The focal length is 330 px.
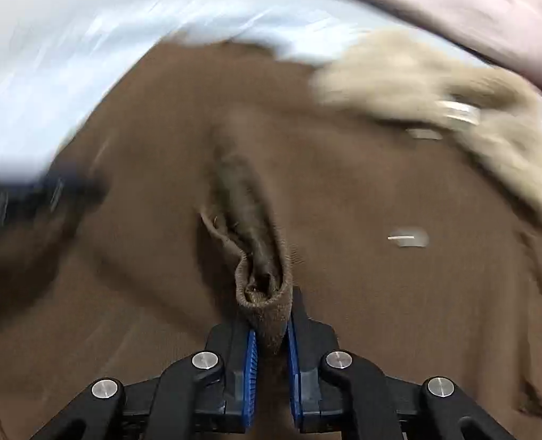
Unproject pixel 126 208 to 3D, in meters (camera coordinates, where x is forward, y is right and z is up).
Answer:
(0.186, -0.087, 0.006)

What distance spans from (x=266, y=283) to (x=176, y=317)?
0.065m

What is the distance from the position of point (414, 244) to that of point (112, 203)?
186 mm

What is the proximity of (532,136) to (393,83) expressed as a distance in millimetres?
143

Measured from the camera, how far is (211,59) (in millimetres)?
276

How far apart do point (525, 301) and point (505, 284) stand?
0.77 inches

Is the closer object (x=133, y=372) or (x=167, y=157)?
(x=133, y=372)

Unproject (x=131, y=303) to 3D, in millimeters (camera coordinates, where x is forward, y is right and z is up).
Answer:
(156, -72, -44)

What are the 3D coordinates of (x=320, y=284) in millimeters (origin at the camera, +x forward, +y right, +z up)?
(170, 26, -34)

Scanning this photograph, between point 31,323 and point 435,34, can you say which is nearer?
point 31,323

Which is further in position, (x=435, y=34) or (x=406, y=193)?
(x=435, y=34)

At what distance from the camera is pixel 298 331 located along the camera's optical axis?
93mm

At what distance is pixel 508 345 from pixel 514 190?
0.132 metres

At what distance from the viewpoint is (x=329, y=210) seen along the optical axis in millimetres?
196

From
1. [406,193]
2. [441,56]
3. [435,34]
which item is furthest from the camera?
[435,34]

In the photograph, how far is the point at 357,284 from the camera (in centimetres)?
17.1

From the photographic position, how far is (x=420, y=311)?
0.162m

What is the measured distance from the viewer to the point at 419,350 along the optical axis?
0.488ft

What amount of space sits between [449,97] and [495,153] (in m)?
0.073

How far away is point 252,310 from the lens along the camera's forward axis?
97mm

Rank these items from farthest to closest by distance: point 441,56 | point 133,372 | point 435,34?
point 435,34
point 441,56
point 133,372

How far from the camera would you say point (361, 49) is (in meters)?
0.286

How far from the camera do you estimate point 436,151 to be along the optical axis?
23.4 centimetres
